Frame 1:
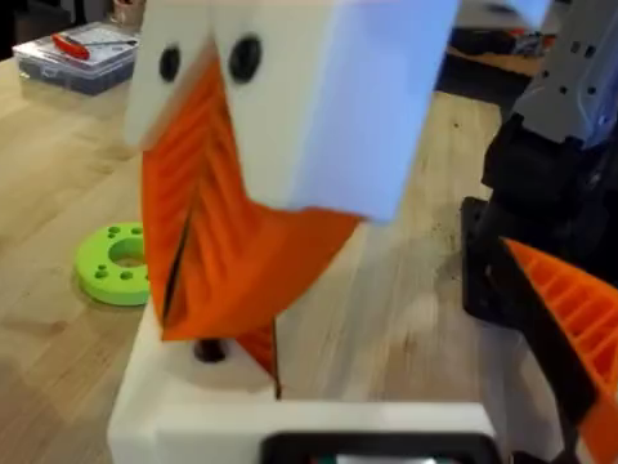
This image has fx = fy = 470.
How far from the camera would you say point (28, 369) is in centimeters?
Approximately 29.8 cm.
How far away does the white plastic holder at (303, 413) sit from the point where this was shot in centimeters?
Approximately 10.6 cm.
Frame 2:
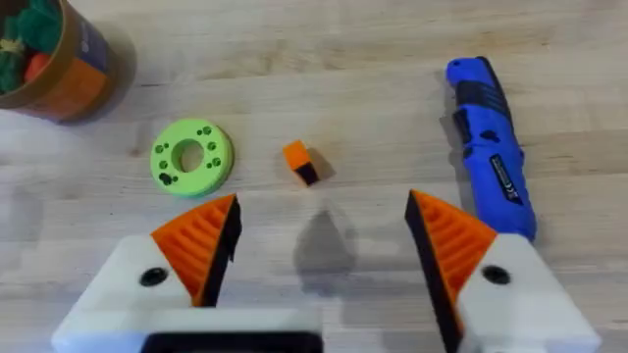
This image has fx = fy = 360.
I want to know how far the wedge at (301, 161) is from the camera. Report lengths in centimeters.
Approximately 31.2 cm.
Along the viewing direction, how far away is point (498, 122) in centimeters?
Approximately 34.7 cm.
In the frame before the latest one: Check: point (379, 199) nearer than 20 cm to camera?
Yes.
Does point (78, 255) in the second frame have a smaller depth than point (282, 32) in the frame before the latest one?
No.
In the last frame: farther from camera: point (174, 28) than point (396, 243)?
Yes.
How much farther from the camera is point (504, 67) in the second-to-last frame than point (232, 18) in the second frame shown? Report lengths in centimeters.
143.9 cm.
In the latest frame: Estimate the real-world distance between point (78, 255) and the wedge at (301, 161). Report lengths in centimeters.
Approximately 29.5 cm.
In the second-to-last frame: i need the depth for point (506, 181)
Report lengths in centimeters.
Approximately 42.1 cm.
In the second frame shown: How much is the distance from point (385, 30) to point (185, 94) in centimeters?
Approximately 24.7 cm.
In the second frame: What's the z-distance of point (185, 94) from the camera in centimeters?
Approximately 43.0 cm.
